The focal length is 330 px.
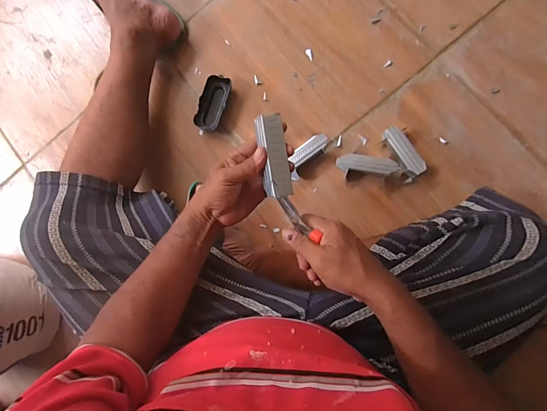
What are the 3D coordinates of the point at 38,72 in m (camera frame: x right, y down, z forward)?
(-0.531, -0.300, 0.685)

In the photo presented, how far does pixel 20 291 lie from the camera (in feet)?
1.831

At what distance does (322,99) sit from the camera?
66.3cm

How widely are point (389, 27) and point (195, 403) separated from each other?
0.716 metres

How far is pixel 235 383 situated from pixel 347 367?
0.114 meters

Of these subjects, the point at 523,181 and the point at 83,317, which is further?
the point at 523,181

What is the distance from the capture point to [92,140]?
524 mm

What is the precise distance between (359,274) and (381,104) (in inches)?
15.80

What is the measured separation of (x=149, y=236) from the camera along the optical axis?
1.656 ft

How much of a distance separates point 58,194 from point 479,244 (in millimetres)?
620

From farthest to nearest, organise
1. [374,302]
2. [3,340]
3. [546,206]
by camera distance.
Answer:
[546,206] → [3,340] → [374,302]

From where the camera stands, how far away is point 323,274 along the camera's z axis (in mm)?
396

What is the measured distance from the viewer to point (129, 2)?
59.4 centimetres

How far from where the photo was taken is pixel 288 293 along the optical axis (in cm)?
48.7

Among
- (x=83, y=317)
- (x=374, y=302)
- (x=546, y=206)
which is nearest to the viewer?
(x=374, y=302)

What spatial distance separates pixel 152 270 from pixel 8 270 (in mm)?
382

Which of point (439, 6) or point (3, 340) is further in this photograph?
point (439, 6)

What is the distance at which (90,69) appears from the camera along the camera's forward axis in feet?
2.256

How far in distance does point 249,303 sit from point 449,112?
513mm

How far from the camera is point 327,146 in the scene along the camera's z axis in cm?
65.4

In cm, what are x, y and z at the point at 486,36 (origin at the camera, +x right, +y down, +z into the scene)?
(39.7, -31.9, 66.8)

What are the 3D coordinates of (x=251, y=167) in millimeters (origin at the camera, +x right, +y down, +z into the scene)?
(-32, -51, 439)
